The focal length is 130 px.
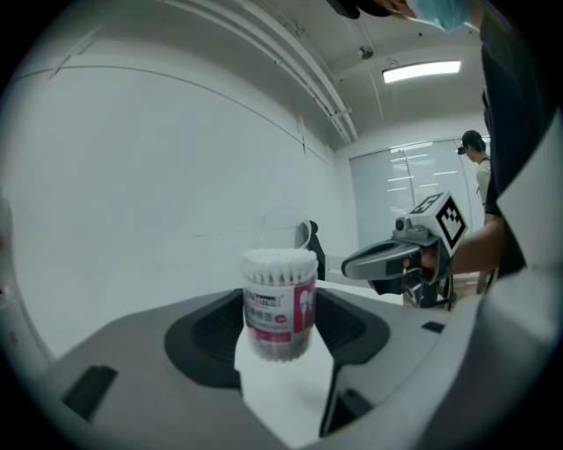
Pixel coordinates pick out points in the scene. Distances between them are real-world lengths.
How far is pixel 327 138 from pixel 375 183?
1.319 m

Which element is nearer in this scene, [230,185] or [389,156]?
[230,185]

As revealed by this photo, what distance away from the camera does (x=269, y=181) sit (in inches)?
42.19

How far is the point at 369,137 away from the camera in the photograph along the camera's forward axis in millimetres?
2074

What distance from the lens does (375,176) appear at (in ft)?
6.917

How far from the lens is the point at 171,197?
1.810 ft

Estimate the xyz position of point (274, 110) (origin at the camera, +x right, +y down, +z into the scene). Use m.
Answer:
(-0.075, -1.284, 1.211)

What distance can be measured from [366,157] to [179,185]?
2931 millimetres

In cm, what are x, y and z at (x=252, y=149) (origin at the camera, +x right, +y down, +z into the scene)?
(-22.0, -59.6, 95.8)

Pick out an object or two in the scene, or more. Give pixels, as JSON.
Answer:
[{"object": "container", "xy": [280, 303]}]

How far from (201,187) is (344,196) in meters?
2.523

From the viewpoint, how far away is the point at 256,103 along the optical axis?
3.345ft

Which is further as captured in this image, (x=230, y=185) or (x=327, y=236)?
(x=327, y=236)

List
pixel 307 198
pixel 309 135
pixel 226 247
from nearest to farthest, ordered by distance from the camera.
pixel 226 247, pixel 307 198, pixel 309 135

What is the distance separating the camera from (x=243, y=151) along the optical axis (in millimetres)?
887

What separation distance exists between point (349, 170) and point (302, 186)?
1.614 metres

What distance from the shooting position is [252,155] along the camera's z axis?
0.954 meters

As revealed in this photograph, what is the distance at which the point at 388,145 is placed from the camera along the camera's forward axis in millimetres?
1872
